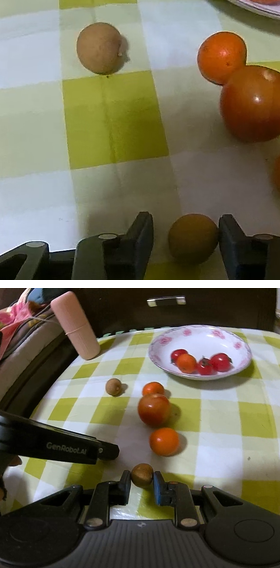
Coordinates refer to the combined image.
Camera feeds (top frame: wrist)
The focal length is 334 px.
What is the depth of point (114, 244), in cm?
11.1
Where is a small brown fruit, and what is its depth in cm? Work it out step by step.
Pixel: (192, 240)
Edges: (193, 213), (193, 265)
Span in the image = 265 - 213 = 52 px
True span ≈ 2.6 cm
Depth = focal length * true span / span in the image = 334 * 2.6 / 52 = 16.7 cm
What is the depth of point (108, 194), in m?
0.171
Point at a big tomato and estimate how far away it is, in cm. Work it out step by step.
Pixel: (257, 103)
Edges: (258, 65), (258, 142)
Span in the image = 142 - 65 = 77 px
True span ≈ 4.2 cm
Depth = focal length * true span / span in the image = 334 * 4.2 / 77 = 18.2 cm
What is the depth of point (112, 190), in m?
0.172
